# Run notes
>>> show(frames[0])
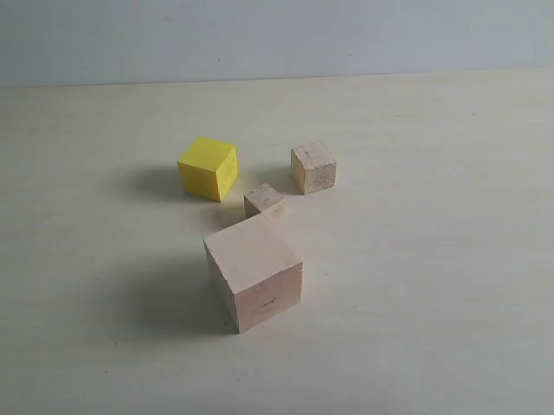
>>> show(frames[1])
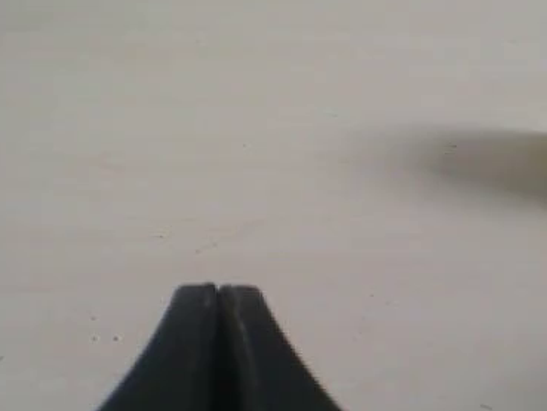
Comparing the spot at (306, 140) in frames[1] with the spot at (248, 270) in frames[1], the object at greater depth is the spot at (306, 140) in frames[1].
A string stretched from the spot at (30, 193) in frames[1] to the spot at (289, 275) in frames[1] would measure sixteen centimetres.
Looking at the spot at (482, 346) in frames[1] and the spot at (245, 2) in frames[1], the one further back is the spot at (245, 2) in frames[1].
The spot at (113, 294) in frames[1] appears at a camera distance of thirty-six centimetres.
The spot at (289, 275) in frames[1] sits thirty-seven centimetres from the camera.
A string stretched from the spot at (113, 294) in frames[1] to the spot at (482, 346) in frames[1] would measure seventeen centimetres.
